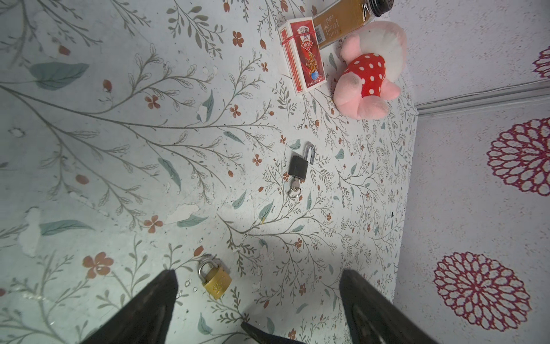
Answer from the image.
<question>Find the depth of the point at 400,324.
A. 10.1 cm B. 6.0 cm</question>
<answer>B.</answer>
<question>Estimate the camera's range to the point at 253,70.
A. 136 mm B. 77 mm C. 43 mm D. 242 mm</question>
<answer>D.</answer>
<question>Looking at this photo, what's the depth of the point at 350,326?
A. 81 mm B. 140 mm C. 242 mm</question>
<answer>A.</answer>
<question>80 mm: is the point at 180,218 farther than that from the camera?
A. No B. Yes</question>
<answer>B.</answer>
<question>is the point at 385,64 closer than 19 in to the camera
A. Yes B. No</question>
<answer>A.</answer>
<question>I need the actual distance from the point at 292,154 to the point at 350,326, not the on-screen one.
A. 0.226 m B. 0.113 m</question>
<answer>A.</answer>
